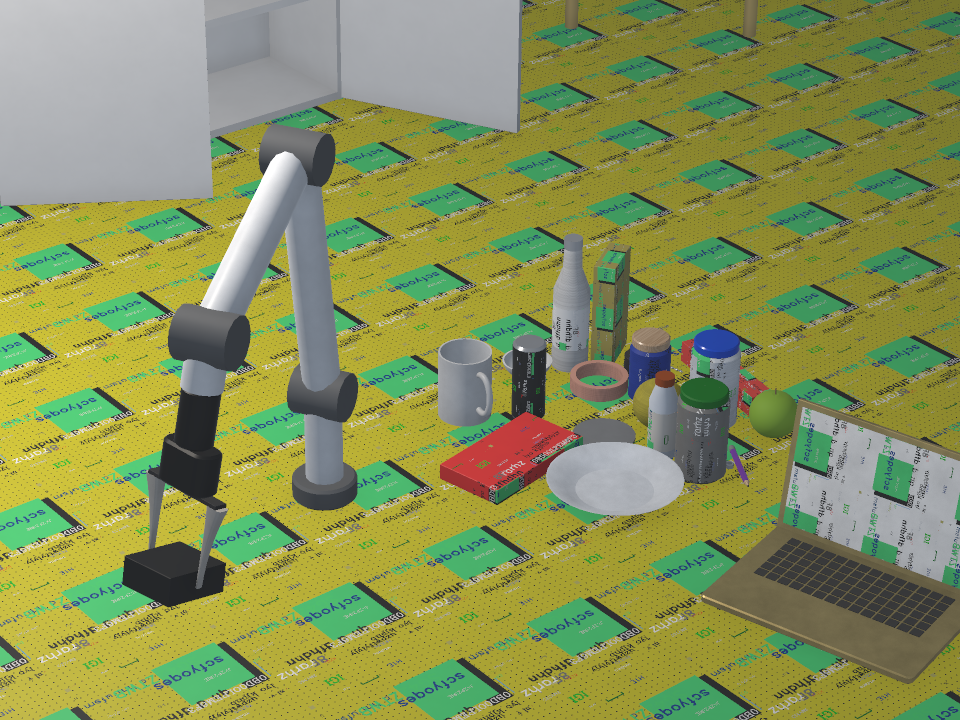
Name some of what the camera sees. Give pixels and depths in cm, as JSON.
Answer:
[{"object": "can", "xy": [529, 376], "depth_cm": 394.5}, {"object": "bottle", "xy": [663, 414], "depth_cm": 385.7}]

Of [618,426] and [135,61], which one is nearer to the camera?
[618,426]

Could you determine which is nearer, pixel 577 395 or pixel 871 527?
pixel 871 527

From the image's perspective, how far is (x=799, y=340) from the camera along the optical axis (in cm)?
423.3

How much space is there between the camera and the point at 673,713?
3348 millimetres

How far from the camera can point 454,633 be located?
3499 mm

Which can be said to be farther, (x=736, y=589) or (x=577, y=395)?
(x=577, y=395)

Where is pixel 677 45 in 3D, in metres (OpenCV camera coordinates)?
(0.417, -0.663, 5.338)

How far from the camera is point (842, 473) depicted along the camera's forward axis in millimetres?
3635

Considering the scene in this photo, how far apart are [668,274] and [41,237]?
44.17 inches

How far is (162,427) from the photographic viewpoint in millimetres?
3967

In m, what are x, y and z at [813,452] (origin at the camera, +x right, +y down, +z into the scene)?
(0.482, 0.134, 3.654)

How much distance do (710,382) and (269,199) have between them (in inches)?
31.78

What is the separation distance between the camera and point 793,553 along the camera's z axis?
365.6 cm

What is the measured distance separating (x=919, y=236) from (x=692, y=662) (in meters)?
1.388

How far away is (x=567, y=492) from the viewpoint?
3798mm

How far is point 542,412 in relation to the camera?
3.992 m

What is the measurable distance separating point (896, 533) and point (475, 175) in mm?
1442
